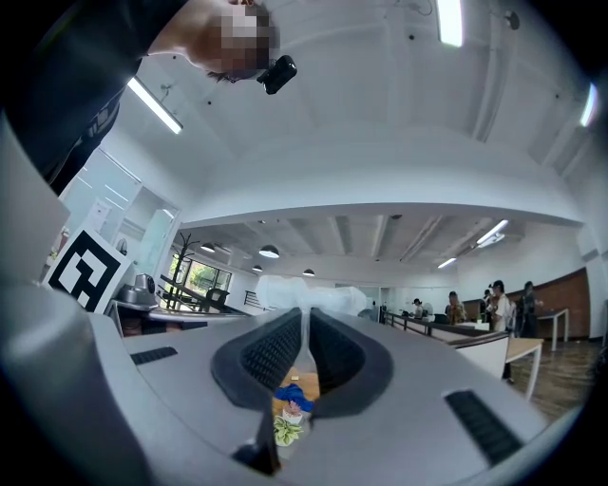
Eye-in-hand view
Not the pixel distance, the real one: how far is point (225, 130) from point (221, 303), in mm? Close to 2886 millimetres.
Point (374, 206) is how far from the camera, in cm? The camera is 123.8 centimetres from point (374, 206).
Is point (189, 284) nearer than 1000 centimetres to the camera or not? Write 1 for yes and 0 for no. 1
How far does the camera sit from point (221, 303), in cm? That's 124.9 centimetres.
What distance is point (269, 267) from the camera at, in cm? 771.0 centimetres or so.
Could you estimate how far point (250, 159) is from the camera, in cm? Point (250, 159) sits about 242.7 centimetres away.
